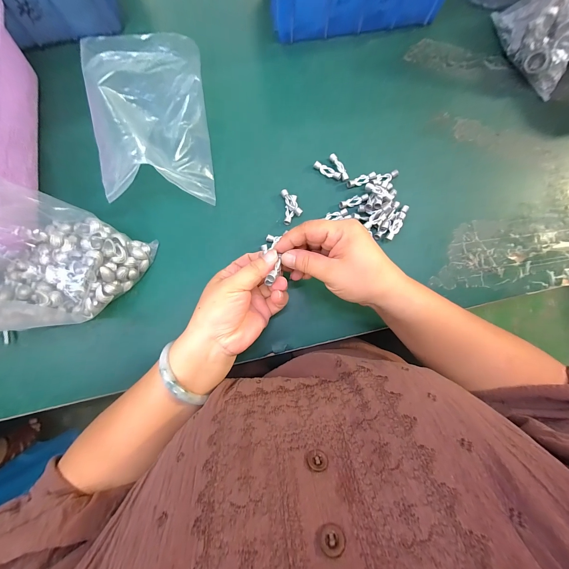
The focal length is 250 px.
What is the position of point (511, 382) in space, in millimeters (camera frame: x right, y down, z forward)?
(206, 89, 227)

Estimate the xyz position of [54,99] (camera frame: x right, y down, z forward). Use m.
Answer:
(-0.307, -0.248, 0.335)

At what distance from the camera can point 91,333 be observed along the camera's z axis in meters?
0.30

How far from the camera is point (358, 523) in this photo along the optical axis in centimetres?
13.2

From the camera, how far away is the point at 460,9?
0.35 meters

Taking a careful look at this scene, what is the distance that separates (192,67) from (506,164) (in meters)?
0.41

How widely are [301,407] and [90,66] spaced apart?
1.404ft

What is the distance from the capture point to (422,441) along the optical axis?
155 mm

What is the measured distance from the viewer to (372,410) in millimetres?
177

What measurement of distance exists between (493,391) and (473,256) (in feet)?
0.54

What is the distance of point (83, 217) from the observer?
28.2cm

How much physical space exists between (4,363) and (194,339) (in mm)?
260

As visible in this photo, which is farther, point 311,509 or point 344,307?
point 344,307

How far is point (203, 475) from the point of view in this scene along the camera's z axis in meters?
0.15

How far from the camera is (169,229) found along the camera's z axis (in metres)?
0.31

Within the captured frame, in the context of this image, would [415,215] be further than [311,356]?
Yes

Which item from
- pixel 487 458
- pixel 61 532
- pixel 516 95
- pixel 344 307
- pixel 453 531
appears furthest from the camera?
pixel 516 95

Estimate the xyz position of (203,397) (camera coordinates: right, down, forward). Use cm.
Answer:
(-7.3, 10.2, 22.6)

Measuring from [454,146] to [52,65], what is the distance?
0.55m

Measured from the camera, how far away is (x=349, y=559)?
0.12 meters

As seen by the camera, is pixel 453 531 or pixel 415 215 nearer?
pixel 453 531

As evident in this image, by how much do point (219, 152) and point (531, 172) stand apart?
0.40 meters

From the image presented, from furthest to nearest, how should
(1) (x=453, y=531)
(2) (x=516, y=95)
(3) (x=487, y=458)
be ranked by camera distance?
(2) (x=516, y=95)
(3) (x=487, y=458)
(1) (x=453, y=531)
